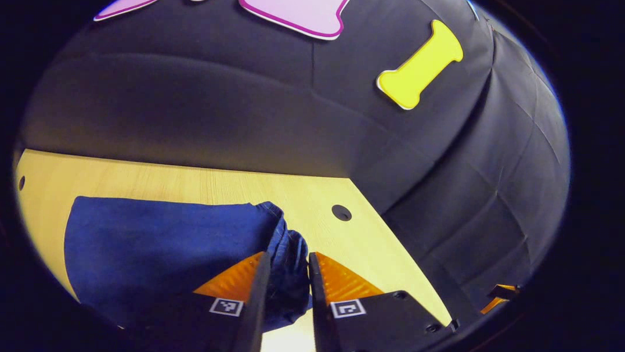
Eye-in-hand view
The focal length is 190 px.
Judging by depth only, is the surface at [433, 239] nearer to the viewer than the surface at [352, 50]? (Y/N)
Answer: N
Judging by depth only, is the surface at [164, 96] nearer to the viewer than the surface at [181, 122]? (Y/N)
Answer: Y
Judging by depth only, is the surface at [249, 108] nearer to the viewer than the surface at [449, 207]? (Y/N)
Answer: Y
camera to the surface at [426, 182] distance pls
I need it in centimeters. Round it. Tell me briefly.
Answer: Relative to the camera, the surface at [426, 182] sits at a depth of 66 centimetres.
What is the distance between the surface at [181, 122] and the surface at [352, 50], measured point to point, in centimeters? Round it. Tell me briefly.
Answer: The distance from the surface at [181, 122] to the surface at [352, 50] is 29 centimetres.
